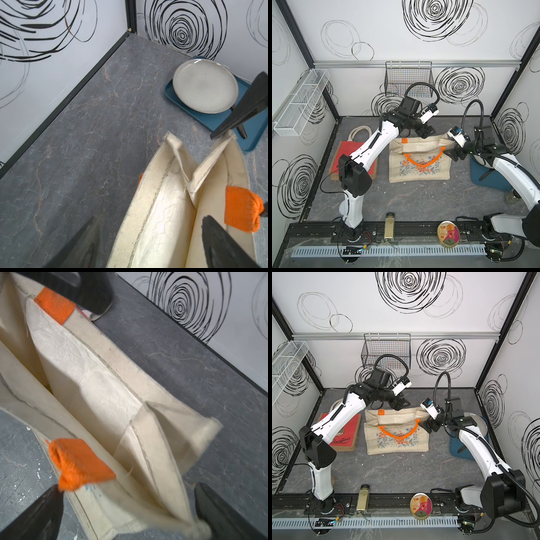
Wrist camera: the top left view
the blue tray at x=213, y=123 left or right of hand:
right
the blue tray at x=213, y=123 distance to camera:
17.2 in
